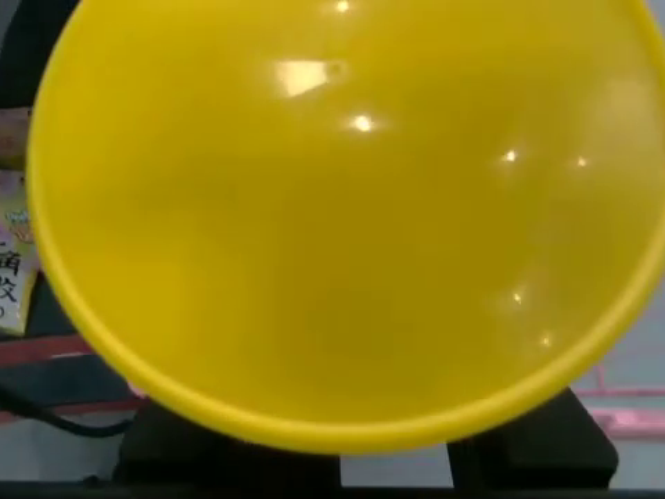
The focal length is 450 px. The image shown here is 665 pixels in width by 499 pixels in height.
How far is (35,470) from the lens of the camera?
96.0 centimetres

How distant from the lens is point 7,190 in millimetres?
473

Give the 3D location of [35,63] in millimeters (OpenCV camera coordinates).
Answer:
(-298, -187, 439)

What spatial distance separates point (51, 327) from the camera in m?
0.601

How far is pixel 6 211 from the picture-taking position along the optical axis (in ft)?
1.584

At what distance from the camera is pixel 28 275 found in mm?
605

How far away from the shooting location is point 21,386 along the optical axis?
94.4cm

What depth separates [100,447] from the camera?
97.2cm

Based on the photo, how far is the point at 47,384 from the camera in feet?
3.106

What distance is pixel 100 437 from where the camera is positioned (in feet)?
3.214
